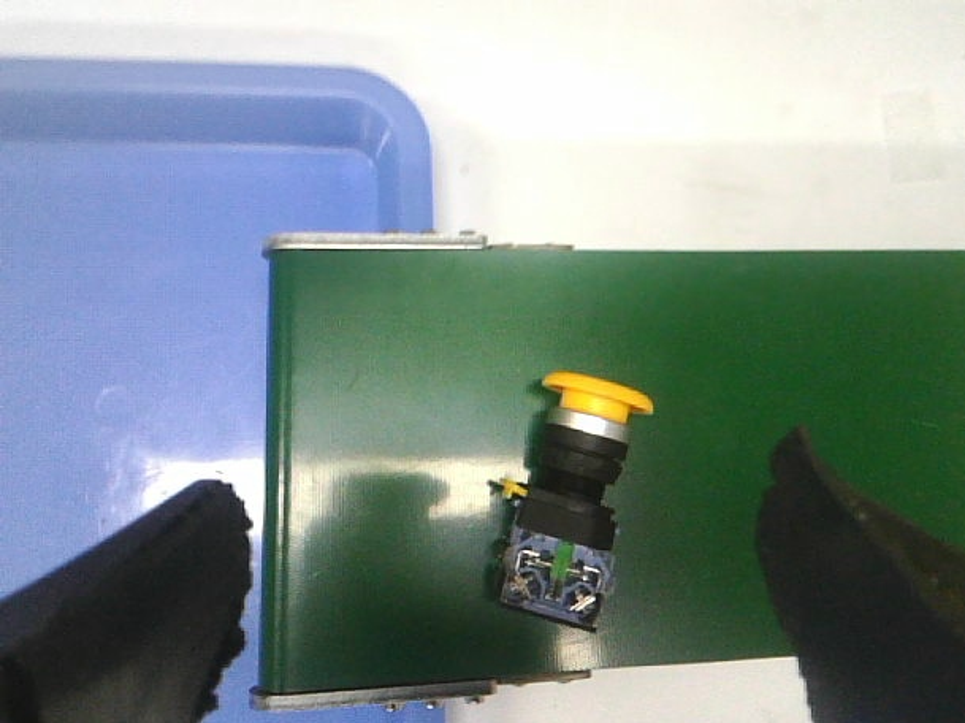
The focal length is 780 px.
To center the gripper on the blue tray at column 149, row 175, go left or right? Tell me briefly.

Hmm, left.

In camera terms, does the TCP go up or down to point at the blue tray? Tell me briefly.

Needs to go up.

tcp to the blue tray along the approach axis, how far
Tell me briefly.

Close to 0.238 meters.

